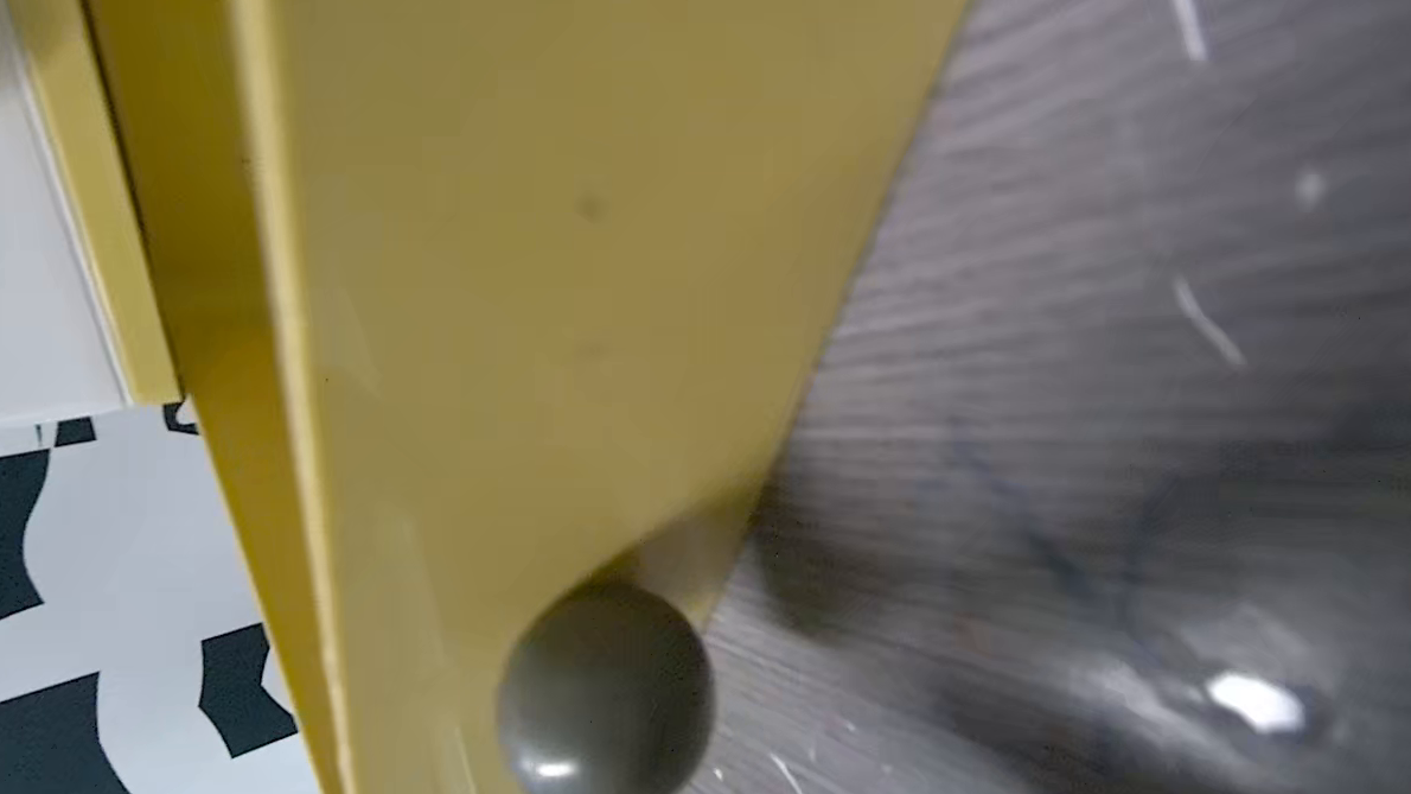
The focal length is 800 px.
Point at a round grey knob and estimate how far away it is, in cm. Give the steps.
Pixel: (606, 690)
Opposite edges: (498, 700), (713, 700)
Apparent span = 713 - 498 = 215 px
Real span ≈ 2.6 cm
Distance from the camera = focal length × real span / apparent span = 800 × 2.6 / 215 = 9.7 cm
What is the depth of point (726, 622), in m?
0.135
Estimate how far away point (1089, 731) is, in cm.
8.0
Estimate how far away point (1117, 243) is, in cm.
6.6
